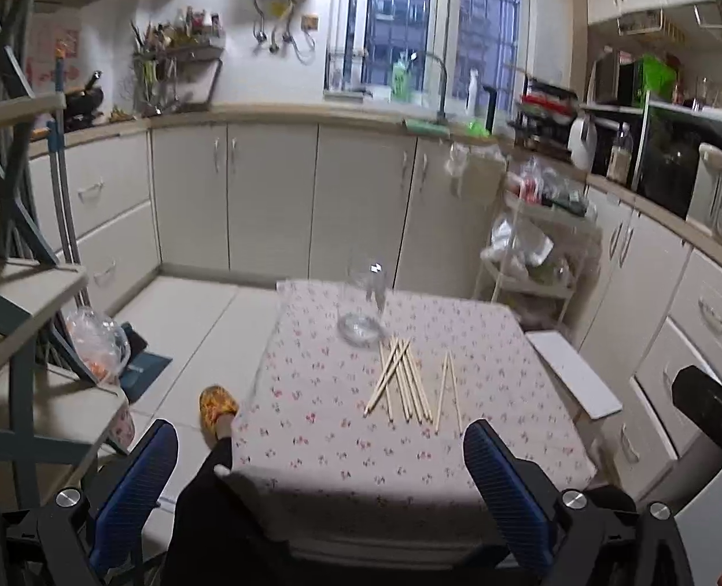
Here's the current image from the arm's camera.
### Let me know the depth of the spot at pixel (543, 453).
44.2 cm

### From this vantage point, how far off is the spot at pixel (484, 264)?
137.2 cm

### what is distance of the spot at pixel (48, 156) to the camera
72.3 cm

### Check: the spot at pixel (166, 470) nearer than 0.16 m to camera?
Yes

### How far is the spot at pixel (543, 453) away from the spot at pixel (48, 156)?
142.5 cm

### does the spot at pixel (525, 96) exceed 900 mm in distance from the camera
Yes

